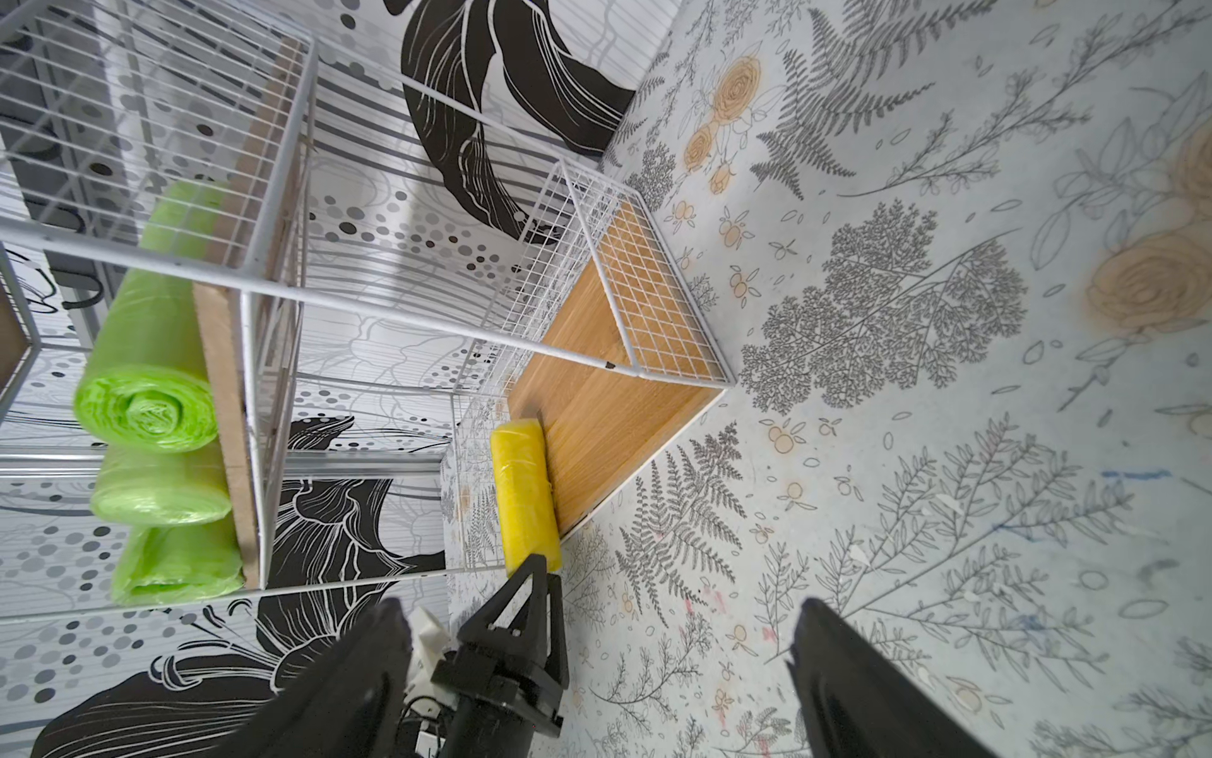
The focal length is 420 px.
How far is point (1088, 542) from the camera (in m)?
0.143
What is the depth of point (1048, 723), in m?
0.147
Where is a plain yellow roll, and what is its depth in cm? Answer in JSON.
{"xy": [519, 459], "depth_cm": 41.7}
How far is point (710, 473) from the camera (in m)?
0.278
